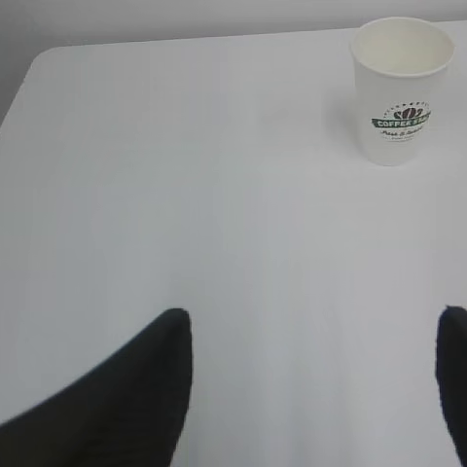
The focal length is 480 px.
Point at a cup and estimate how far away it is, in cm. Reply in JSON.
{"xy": [401, 53], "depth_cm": 44.7}
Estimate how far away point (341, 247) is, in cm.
41.7
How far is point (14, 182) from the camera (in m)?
0.48
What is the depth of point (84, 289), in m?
0.40
